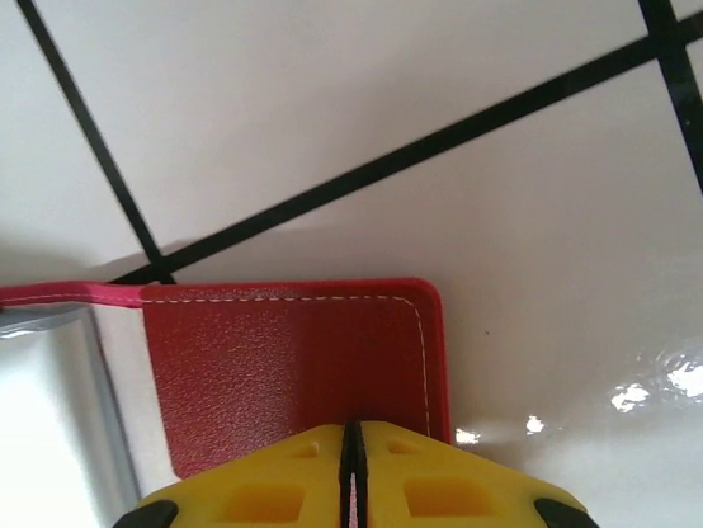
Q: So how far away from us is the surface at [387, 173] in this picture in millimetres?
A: 90 mm
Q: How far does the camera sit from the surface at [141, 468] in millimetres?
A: 116 mm
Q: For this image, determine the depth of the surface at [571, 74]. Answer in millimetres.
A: 80 mm
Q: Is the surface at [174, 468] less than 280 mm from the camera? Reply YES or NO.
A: YES
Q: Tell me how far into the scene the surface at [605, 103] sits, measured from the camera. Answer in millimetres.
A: 80 mm
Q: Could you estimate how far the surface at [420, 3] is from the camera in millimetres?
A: 82 mm
